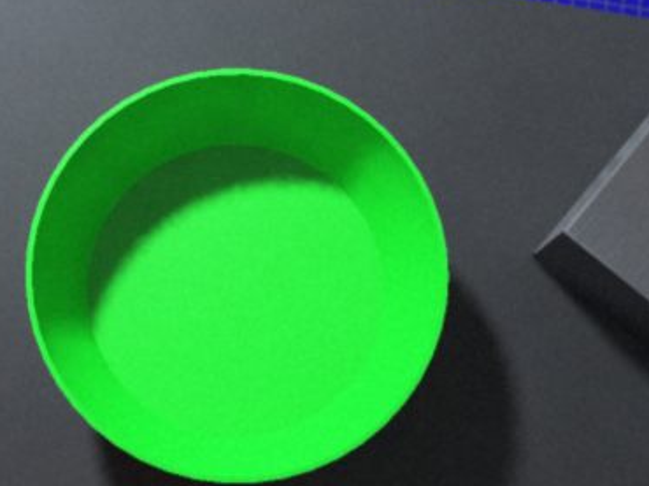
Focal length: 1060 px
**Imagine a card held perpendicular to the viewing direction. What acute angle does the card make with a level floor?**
15 degrees

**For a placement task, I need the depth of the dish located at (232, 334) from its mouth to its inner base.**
0.026 meters

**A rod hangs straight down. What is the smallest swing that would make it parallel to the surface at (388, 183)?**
23 degrees

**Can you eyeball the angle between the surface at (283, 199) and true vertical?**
90 degrees

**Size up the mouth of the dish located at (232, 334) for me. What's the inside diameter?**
0.105 meters

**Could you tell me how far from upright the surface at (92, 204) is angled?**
29 degrees

